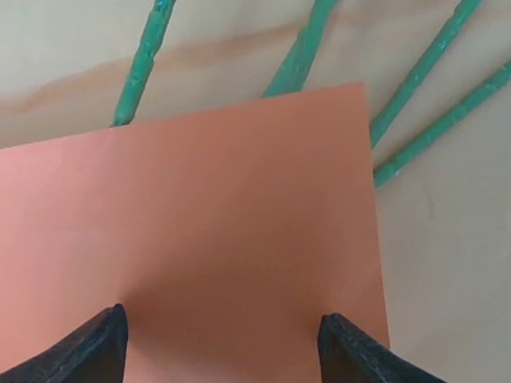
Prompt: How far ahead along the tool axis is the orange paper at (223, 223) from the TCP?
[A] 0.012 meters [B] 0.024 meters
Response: [B] 0.024 meters

